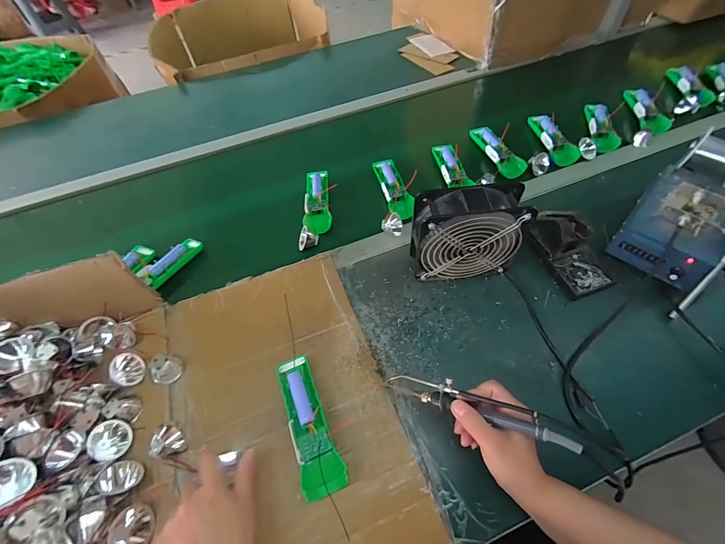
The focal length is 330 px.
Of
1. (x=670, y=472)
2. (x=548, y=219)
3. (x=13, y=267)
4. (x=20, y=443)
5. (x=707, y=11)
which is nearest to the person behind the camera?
(x=20, y=443)

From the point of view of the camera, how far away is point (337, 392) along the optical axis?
42.3 centimetres

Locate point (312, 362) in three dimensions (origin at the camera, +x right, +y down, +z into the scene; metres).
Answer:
(-0.068, 0.125, 0.449)

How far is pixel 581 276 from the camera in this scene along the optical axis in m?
0.483

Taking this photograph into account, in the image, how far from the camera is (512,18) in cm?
73.5

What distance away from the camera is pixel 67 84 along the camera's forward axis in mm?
891

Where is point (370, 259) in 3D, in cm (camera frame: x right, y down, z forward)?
(1.3, -2.1, 54.0)

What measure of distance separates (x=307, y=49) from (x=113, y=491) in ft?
3.574

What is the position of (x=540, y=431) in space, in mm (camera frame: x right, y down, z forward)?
(171, 153, 312)

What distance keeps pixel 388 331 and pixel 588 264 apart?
31.5 centimetres

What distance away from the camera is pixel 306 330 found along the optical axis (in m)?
0.478

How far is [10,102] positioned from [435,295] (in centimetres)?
118.1

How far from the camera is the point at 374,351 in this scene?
45.8 cm

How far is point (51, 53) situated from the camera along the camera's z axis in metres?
0.932

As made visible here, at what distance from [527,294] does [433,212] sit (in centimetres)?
20.2

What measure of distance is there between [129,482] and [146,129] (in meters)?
1.073

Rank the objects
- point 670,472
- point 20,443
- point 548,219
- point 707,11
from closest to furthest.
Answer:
point 20,443
point 548,219
point 707,11
point 670,472

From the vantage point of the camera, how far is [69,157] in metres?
0.979

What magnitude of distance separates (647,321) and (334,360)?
432 millimetres

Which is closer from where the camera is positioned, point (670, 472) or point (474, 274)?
point (474, 274)

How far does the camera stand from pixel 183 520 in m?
0.292

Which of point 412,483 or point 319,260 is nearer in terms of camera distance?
point 412,483

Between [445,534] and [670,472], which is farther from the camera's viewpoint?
[670,472]
